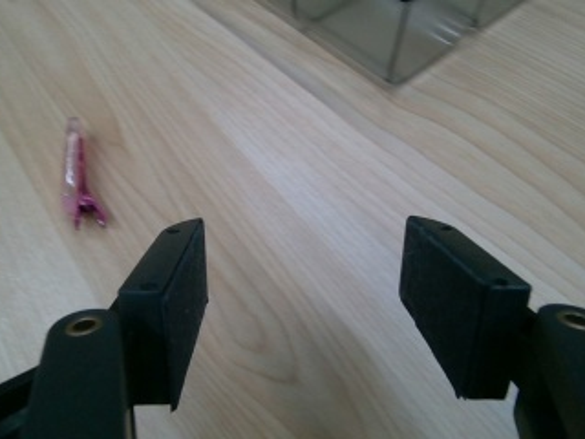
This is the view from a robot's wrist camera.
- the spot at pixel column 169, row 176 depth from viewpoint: 16.0 centimeters
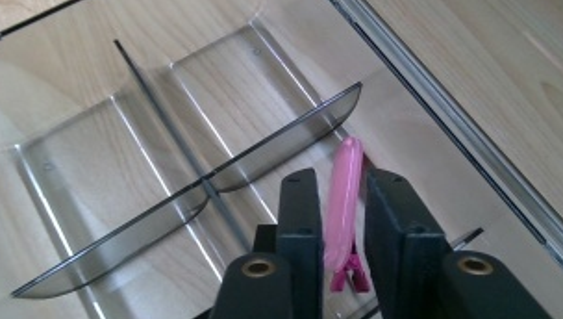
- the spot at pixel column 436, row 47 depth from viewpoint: 16.8 centimeters
